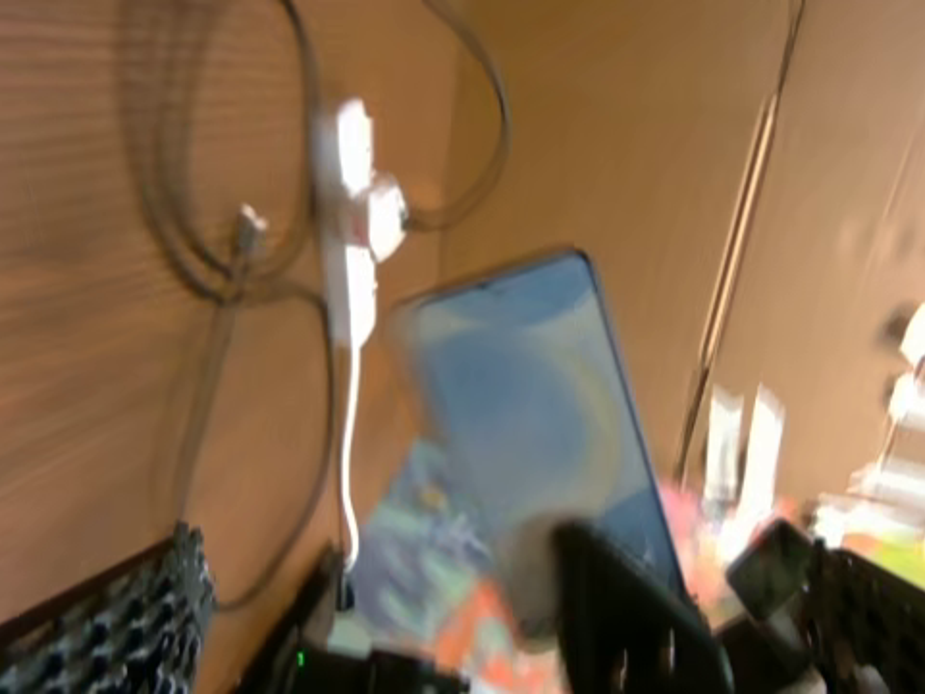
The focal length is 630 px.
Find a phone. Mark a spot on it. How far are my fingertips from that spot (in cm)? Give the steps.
Where the fingertips would meet: at (508, 570), depth ≈ 9.5 cm
Phone: at (505, 336), depth ≈ 23.1 cm
Ahead = object depth − fingertip depth = 23.1 − 9.5 = 13.6 cm
Right of the fingertips ≈ -0.2 cm
Down from the fingertips ≈ -3.8 cm
Distance = √(ahead² + right² + down²) = √(13.6² + (-0.2)² + (-3.8)²) = 14.1 cm
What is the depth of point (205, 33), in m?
0.325
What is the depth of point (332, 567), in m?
0.637
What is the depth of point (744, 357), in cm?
96.9
